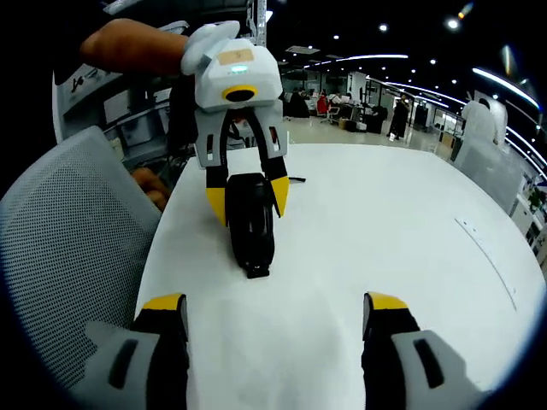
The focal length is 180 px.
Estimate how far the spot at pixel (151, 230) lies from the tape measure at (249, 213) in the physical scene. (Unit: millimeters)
Approximately 202 mm.

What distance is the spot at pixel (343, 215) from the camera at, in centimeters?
Somewhere near 26.4 cm.

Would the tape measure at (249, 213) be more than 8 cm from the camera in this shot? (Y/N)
Y

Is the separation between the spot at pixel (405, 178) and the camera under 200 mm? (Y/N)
N

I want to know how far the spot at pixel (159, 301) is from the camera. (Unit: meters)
It's 0.079 m away.

